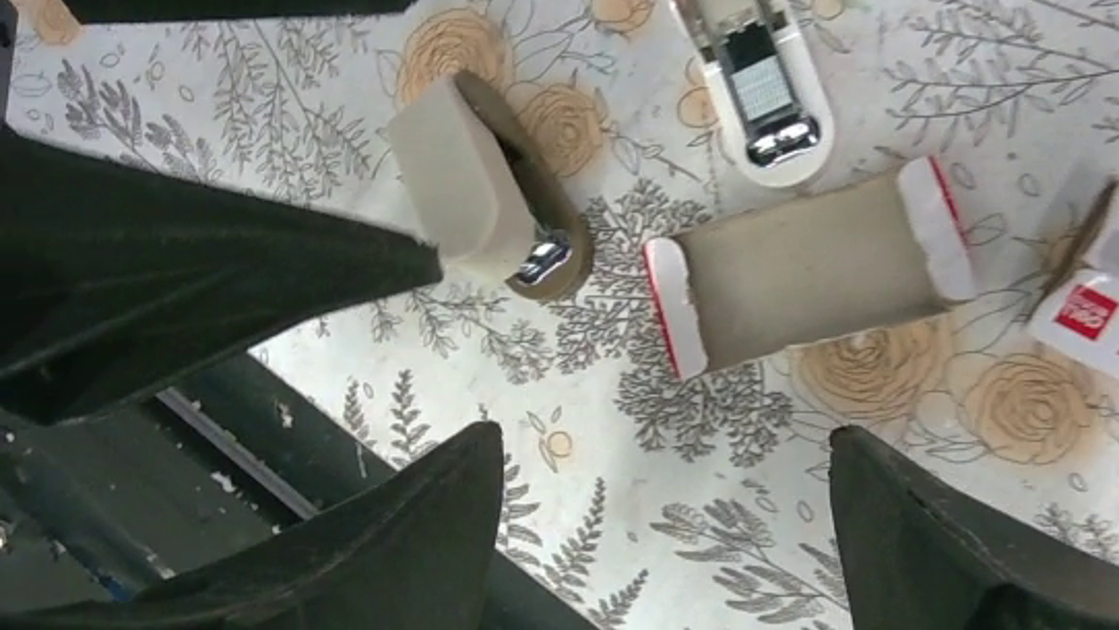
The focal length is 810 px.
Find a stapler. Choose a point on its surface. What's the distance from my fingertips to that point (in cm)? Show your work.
Where the fingertips would meet: at (664, 447), depth ~ 14.9 cm
Stapler: at (498, 213), depth ~ 19.0 cm
Ahead = object depth - fingertip depth = 19.0 - 14.9 = 4.1 cm
Right of the fingertips ~ -3.9 cm
Down from the fingertips ~ -5.0 cm
Total distance = sqrt(ahead**2 + right**2 + down**2) = sqrt(4.1**2 + (-3.9)**2 + (-5.0)**2) = 7.6 cm
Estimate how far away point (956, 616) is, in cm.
8.4
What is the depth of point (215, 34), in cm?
27.3
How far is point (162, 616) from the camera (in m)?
0.062
